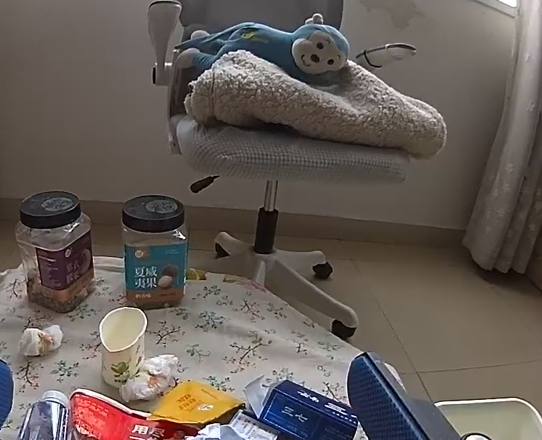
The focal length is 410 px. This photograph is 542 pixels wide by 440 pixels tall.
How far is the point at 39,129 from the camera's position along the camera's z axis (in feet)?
4.22

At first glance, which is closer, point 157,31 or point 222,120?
point 222,120

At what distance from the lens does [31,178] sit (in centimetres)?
134.7

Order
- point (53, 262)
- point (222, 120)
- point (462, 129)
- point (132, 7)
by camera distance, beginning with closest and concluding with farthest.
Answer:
1. point (53, 262)
2. point (222, 120)
3. point (132, 7)
4. point (462, 129)

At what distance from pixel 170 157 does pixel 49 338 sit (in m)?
1.03

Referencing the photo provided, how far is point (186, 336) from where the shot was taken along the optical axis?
563 mm

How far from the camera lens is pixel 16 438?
338mm

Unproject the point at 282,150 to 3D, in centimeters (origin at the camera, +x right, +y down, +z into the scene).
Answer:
(2.2, -11.7, 69.8)

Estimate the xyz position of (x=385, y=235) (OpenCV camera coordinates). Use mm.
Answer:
(477, 56, 1663)

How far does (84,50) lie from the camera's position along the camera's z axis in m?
1.22

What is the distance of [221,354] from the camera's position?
54.4 cm

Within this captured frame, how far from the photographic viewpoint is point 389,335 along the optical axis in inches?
42.84

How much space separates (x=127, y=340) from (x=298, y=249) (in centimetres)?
108.3

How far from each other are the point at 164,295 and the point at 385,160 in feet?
1.58

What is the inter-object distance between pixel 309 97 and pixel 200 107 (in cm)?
19.2

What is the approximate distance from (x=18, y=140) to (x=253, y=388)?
1.32 metres

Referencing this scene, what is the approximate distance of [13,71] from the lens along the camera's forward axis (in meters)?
1.19

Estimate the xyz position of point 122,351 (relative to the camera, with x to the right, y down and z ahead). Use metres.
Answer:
(-0.158, 0.144, 0.412)

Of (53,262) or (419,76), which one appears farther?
(419,76)

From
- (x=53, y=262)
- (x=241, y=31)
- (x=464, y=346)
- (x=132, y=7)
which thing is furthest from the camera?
(x=132, y=7)

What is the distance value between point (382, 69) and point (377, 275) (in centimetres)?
73.9

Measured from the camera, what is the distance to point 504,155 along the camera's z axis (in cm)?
136.9

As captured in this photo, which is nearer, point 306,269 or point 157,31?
point 157,31
